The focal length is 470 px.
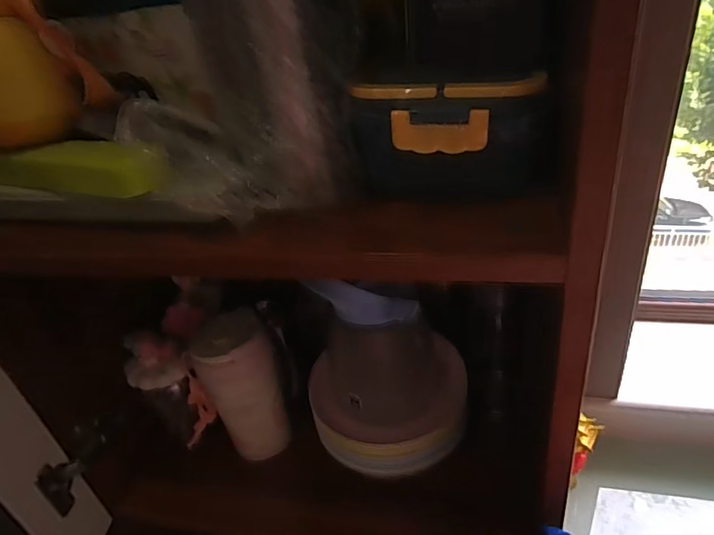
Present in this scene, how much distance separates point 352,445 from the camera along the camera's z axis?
1.675ft

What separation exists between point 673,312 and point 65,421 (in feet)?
4.056

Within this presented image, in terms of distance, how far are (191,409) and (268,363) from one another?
0.118 meters

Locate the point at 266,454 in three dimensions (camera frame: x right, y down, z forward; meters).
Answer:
(-0.107, 0.223, 0.571)

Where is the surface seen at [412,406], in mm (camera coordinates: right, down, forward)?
(58, 143, 484)

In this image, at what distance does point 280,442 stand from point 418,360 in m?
0.214

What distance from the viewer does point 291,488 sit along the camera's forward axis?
633 mm

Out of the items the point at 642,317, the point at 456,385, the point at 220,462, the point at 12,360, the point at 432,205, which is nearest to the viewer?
the point at 432,205

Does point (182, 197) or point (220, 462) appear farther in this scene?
point (220, 462)

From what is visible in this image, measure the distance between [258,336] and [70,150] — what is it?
0.243m

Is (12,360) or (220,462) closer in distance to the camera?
(12,360)

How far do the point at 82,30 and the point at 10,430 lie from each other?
1.163 feet

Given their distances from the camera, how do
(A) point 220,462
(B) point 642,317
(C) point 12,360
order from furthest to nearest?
(B) point 642,317 → (A) point 220,462 → (C) point 12,360

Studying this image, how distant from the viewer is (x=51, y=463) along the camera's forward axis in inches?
19.09

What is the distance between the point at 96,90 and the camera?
1.180 ft

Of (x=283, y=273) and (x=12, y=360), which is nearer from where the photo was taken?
(x=283, y=273)

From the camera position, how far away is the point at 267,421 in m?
0.551

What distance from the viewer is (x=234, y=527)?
63.6 centimetres

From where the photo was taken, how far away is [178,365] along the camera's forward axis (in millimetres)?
562

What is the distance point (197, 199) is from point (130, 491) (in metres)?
0.437

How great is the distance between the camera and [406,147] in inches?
11.73

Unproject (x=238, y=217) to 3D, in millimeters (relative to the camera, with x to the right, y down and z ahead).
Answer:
(-81, -34, 329)

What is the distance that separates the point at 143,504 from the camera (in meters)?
0.594
